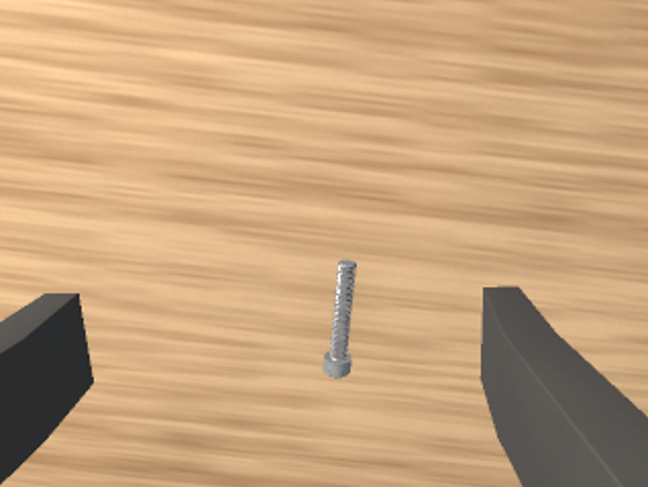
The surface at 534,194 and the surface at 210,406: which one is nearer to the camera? Should be the surface at 534,194.
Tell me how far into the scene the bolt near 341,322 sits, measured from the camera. About 17.6 centimeters.
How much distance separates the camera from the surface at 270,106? Depth: 16.6 centimeters.
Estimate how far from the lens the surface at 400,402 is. It's about 18.9 centimeters away.
